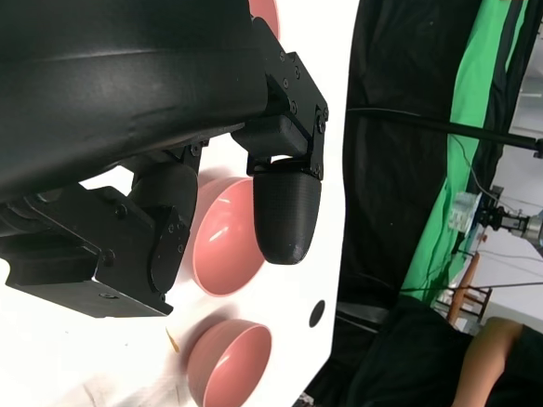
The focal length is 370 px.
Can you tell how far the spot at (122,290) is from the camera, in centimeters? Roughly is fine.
9 centimeters
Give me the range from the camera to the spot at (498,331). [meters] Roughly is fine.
0.85 meters
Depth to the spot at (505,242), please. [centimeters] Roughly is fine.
188 centimeters
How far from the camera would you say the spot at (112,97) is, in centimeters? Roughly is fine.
6 centimeters
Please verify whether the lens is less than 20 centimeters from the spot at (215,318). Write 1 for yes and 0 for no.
0
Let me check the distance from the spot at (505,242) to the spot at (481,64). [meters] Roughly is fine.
1.43 meters
